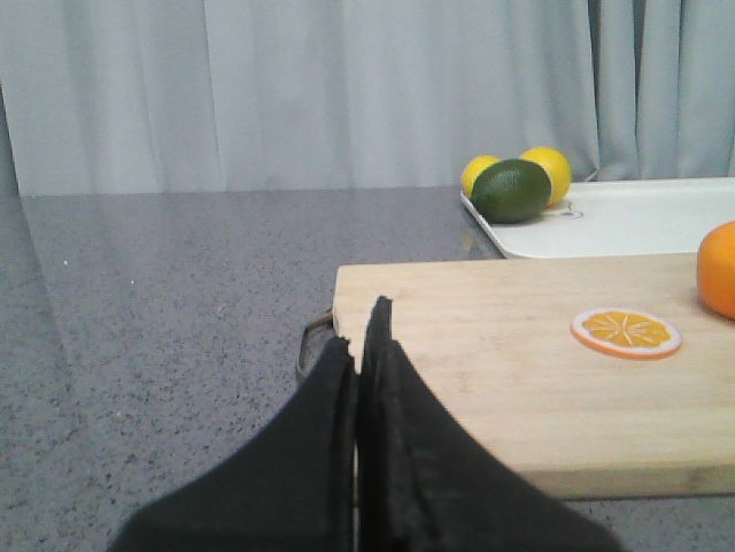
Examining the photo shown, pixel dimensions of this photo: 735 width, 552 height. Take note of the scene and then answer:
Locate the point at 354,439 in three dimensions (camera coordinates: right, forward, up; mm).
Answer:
(-2, 95, -32)

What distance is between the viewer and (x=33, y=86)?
2.363 ft

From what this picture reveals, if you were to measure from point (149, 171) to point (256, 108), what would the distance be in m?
0.17

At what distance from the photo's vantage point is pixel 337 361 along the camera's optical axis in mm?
105

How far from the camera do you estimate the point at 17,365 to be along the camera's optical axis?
344 millimetres

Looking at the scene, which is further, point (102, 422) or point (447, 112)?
point (447, 112)

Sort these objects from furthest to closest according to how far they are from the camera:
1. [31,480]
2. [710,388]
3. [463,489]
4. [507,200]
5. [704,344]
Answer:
[507,200] > [704,344] > [710,388] > [31,480] > [463,489]

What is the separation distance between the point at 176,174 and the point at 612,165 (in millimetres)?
597

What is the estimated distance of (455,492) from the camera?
62 millimetres

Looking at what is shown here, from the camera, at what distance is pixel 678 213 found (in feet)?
1.99

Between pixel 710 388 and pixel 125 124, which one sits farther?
pixel 125 124

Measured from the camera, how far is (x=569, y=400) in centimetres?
26.9

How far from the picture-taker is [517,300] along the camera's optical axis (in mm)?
378

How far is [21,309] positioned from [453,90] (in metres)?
0.55

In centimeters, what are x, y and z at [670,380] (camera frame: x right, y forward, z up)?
(15.1, 28.4, -6.5)

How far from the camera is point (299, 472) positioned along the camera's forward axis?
6.5cm

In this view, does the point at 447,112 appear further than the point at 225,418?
Yes

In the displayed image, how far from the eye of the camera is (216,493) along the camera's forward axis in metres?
0.06

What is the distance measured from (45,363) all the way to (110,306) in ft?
0.28

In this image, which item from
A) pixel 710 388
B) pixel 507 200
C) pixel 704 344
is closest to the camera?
pixel 710 388

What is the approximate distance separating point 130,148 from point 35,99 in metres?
0.13

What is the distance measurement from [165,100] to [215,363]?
0.50 m

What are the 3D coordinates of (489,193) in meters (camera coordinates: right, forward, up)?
(0.123, 0.571, 0.058)
